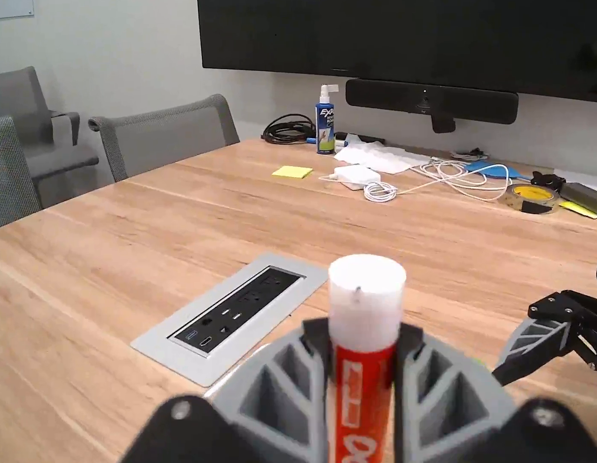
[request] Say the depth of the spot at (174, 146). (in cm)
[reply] Roughly 115.8 cm.
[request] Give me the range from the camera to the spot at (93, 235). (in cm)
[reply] About 72.4 cm.
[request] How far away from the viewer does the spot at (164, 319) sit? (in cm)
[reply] 50.7 cm, roughly.
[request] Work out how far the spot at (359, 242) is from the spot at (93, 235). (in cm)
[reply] Around 44.9 cm.
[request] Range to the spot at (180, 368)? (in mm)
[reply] Estimated at 432 mm.
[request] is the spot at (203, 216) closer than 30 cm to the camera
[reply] no
